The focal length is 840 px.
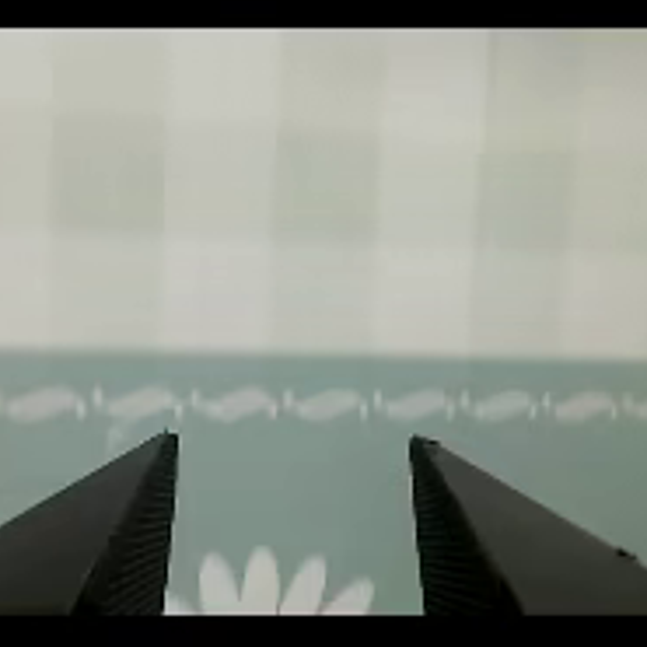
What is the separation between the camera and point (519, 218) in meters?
0.33

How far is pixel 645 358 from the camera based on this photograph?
1.114 feet

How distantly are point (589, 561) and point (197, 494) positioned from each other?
239 mm

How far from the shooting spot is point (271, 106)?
303 millimetres

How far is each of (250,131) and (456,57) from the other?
8.2 centimetres

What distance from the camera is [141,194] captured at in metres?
0.30

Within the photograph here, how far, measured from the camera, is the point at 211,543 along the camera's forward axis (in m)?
0.31

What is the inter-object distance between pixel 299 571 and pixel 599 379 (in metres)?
0.14

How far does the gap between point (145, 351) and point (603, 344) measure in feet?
0.58

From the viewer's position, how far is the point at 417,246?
31.7cm

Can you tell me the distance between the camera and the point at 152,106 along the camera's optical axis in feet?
0.97

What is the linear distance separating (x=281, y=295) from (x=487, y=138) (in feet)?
0.32

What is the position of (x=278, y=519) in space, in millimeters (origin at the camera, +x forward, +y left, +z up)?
(312, 17, -73)

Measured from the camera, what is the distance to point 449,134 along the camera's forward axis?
316 millimetres

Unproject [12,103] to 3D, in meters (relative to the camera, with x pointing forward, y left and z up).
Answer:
(0.285, 0.106, 0.075)

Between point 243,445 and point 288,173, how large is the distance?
3.99 inches

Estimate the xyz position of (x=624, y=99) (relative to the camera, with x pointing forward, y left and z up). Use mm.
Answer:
(329, -116, 87)

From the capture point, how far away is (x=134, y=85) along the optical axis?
293mm
